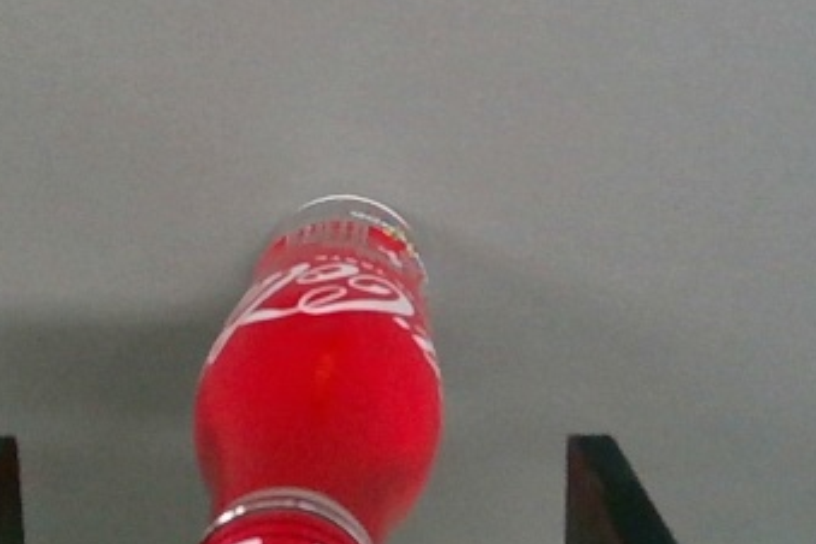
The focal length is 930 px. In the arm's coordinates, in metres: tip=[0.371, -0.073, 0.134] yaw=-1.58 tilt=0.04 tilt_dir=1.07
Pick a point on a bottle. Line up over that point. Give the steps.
Bottle: pixel (321, 386)
Where the gripper would land: (282, 454)
Gap right in the image ≈ 0.005 m
Gap up in the image ≈ 0.005 m
Image right, in the arm's axes = (cos(yaw), sin(yaw)) = (cos(-1.58), sin(-1.58)) = (-0.009, -1.000)
Image up, in the arm's axes = (-sin(yaw), cos(yaw)) = (1.000, -0.009)
Move = gap right · image right + gap up · image up = 0.005 · (-0.009, -1.000) + 0.005 · (1.000, -0.009) = (0.005, -0.005) m
Goal = tip + move = (0.371, -0.073) + (0.005, -0.005) = (0.376, -0.078) m
Length of the move = √(0.005² + (-0.005)²) = 0.007 m
Already lined up (within 0.02 m)? 0.007 < 0.02, so yes
